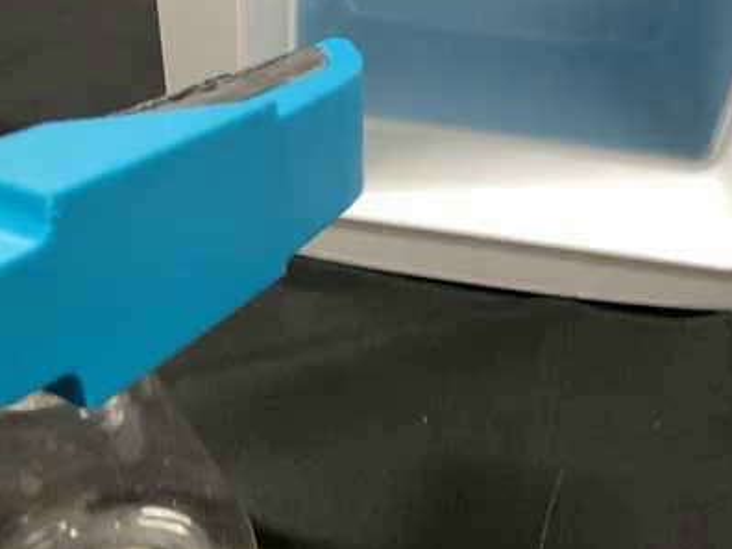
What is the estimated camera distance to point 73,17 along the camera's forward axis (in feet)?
1.786

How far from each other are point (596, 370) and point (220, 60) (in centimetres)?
18.6

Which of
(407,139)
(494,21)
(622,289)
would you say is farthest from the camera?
(494,21)

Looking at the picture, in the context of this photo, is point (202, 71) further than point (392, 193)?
No

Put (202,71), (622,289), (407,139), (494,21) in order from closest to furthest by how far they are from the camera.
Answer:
(202,71), (622,289), (407,139), (494,21)

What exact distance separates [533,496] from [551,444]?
23 millimetres

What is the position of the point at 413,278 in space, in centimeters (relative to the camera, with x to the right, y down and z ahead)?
(2.1, 0.2, 35.1)

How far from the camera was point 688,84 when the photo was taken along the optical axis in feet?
1.373

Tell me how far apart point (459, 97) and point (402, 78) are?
3.4cm

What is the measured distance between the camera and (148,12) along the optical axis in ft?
1.823

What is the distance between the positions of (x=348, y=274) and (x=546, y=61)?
19.6cm

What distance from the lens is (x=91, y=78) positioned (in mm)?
477

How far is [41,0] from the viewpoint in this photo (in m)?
0.561

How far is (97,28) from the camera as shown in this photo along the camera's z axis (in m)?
0.530

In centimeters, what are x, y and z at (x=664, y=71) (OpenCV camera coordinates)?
(16.8, -11.5, 44.6)

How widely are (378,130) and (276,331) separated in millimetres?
120

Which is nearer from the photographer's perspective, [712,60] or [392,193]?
[392,193]

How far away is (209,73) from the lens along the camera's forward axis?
300 mm

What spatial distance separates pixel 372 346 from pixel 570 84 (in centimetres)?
20.9

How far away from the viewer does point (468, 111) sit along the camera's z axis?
40.6cm

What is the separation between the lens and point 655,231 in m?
0.338

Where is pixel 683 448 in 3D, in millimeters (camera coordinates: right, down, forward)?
(111, 61, 288)
